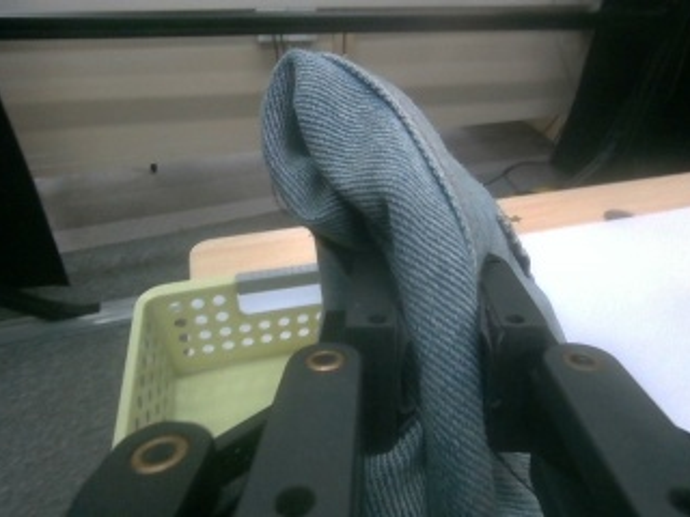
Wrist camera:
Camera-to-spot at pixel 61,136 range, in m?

Maybe 1.313 m.

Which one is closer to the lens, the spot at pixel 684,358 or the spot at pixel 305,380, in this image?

The spot at pixel 305,380 is in front.

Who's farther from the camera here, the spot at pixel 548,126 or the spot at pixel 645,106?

The spot at pixel 548,126 is further away.

